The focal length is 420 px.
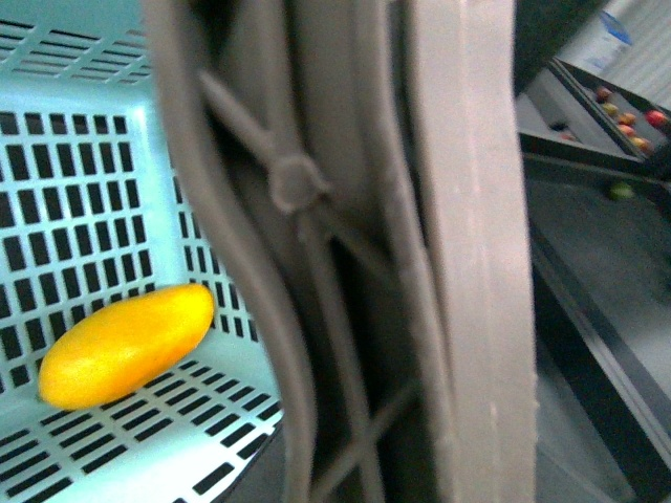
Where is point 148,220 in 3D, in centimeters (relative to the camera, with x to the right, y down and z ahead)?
(-14.1, -2.8, 31.5)

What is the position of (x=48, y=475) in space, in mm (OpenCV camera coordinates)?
(-152, 115, 220)

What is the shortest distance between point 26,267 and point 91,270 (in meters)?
0.039

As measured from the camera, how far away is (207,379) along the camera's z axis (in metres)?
0.288

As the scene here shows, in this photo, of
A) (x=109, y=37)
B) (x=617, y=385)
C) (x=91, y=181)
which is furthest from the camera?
(x=617, y=385)

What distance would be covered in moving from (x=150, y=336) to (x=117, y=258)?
0.222 ft

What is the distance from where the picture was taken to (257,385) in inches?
11.08

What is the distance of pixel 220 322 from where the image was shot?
1.078 feet

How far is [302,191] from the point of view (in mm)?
72

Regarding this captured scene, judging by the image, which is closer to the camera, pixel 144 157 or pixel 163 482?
pixel 163 482

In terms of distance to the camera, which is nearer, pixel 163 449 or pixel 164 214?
pixel 163 449

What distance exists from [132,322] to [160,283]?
55 millimetres

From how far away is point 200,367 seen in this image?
30.0 centimetres

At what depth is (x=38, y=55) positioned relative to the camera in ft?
0.708

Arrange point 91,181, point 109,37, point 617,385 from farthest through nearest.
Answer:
point 617,385, point 91,181, point 109,37

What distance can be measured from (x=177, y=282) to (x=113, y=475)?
145 mm

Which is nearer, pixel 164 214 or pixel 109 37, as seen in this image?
pixel 109 37

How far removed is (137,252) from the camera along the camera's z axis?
0.311 metres

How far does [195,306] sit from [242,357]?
5.0 cm

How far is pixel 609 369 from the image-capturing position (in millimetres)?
741

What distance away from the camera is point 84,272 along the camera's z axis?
287mm

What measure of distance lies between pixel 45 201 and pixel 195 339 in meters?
0.133

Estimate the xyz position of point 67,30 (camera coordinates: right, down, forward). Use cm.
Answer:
(-12.8, -10.9, 19.8)
